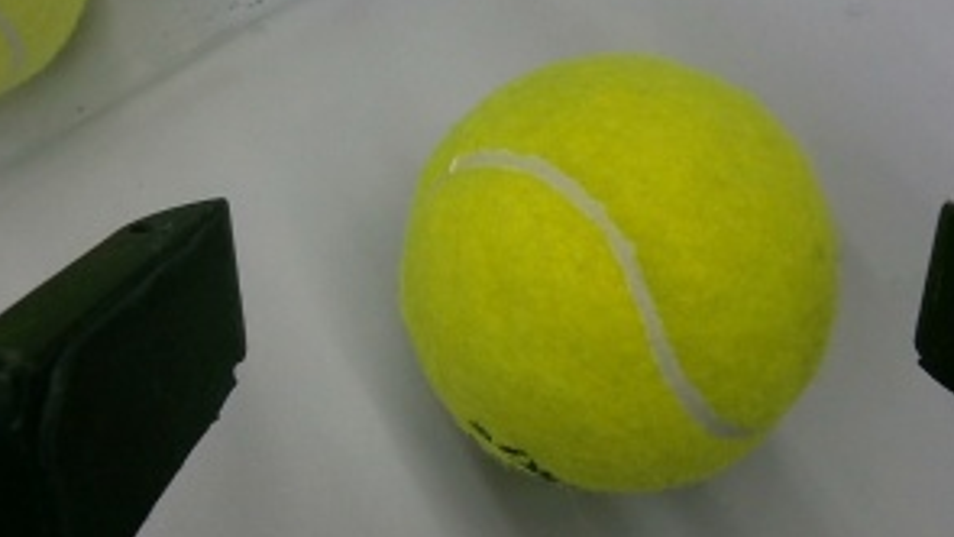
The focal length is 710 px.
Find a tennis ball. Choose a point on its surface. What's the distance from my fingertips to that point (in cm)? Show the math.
Where the fingertips would meet: at (574, 221), depth ≈ 11.2 cm
Tennis ball: at (619, 263), depth ≈ 8.3 cm
Forward = object depth - fingertip depth = 8.3 - 11.2 = -2.9 cm
Right of the fingertips ≈ 0.3 cm
Down from the fingertips ≈ 0.3 cm
Distance = sqrt(forward^2 + right^2 + down^2) = sqrt((-2.9)^2 + 0.3^2 + 0.3^2) = 2.9 cm
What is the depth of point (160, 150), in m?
0.157
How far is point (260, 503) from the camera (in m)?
0.135
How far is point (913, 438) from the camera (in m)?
0.135
